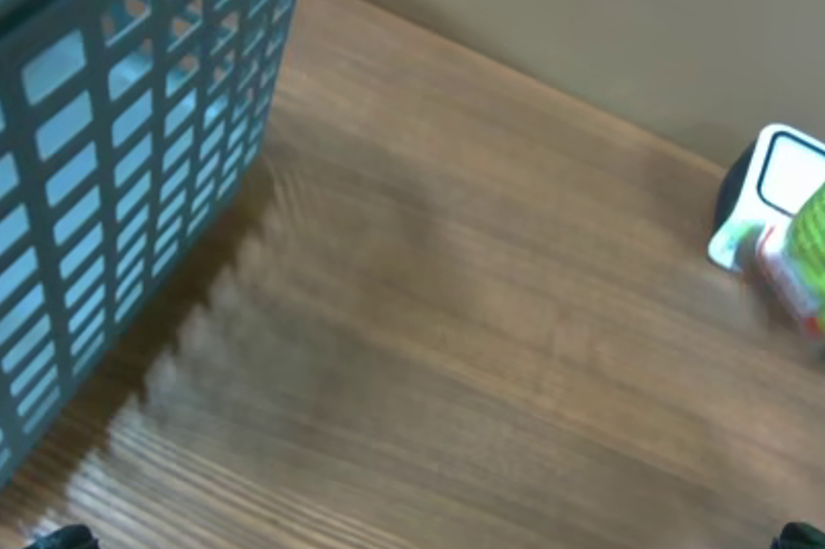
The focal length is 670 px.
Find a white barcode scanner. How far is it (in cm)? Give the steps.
Location: (776, 175)
Endpoints: (708, 251), (809, 138)
Span in the image = √((809 - 708)² + (251 - 138)²) = 152 px
True span ≈ 13.8 cm
Depth = focal length · true span / span in the image = 670 · 13.8 / 152 = 60.8 cm
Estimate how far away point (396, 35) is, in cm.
66.3
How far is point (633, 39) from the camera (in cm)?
63.4
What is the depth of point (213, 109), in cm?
33.6
